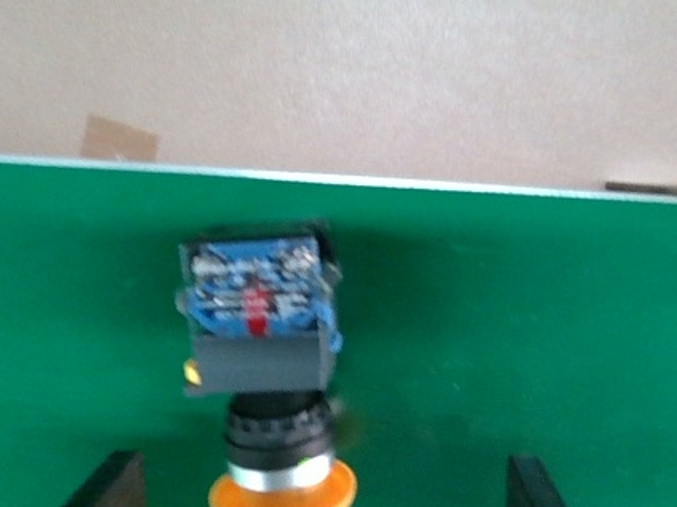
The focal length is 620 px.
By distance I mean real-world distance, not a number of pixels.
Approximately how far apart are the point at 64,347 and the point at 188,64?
0.116 meters

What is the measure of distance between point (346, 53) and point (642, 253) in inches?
5.08

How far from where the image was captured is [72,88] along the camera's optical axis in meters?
0.244

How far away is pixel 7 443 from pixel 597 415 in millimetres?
175

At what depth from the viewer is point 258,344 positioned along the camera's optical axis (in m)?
0.154

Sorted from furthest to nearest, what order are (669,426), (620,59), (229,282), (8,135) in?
(8,135) → (620,59) → (669,426) → (229,282)

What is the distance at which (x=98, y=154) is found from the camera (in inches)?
9.72

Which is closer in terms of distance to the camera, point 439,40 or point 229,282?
point 229,282

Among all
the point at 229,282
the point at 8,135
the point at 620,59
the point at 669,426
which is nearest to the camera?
the point at 229,282

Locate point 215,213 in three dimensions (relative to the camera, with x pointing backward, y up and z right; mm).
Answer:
(-175, 11, -34)

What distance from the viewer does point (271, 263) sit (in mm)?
153

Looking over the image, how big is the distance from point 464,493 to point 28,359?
134 millimetres

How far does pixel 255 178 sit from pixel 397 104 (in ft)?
0.278

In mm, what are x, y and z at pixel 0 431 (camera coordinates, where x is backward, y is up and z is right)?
(-190, -53, -101)

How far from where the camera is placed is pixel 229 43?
23.6 cm

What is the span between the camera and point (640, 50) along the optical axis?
0.732 ft

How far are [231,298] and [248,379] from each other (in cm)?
2.1

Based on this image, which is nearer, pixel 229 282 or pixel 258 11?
pixel 229 282

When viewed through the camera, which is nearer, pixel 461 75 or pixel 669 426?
pixel 669 426

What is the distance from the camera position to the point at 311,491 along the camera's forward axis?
16.1 cm

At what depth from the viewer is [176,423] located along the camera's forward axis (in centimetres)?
18.5

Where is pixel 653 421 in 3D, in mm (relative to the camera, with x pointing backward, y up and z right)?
(-174, -49, 91)

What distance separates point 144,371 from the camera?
0.184 meters
